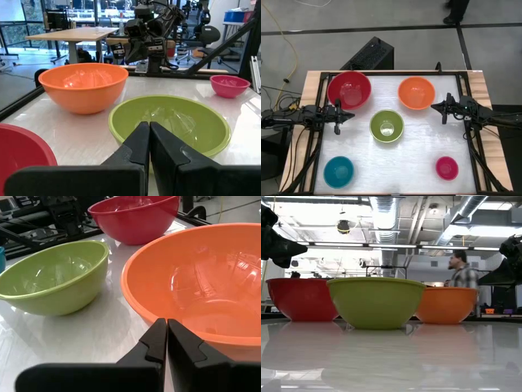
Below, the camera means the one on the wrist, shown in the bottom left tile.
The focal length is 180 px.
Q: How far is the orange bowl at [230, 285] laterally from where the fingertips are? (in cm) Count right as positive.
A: 10.2
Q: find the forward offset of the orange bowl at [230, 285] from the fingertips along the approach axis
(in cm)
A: 13.7
